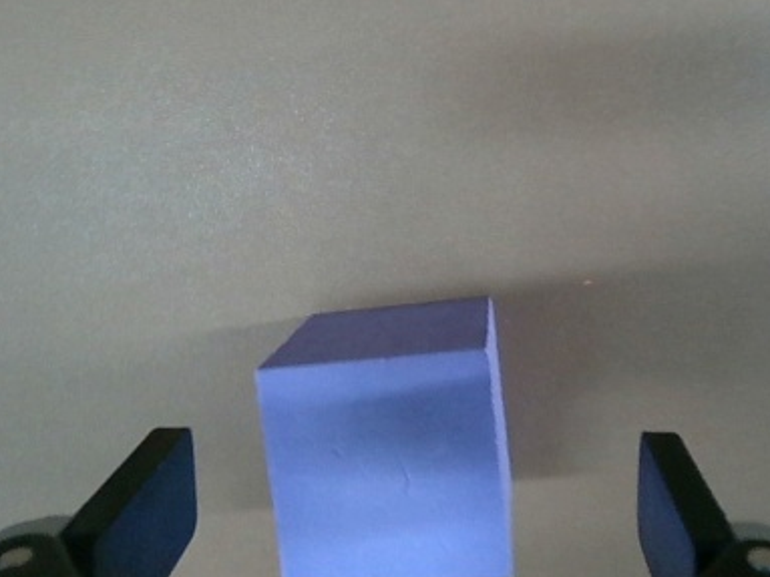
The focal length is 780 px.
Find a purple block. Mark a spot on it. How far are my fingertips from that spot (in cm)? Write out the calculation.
Where the fingertips would meet: pixel (415, 478), depth ≈ 16.4 cm
Purple block: pixel (380, 401), depth ≈ 19.3 cm
Forward = object depth - fingertip depth = 19.3 - 16.4 = 2.9 cm
Right of the fingertips ≈ -1.0 cm
Down from the fingertips ≈ -0.8 cm
Distance = √(forward² + right² + down²) = √(2.9² + (-1.0)² + (-0.8)²) = 3.2 cm
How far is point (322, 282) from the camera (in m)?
0.252
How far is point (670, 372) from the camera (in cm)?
25.0
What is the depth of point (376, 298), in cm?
25.2
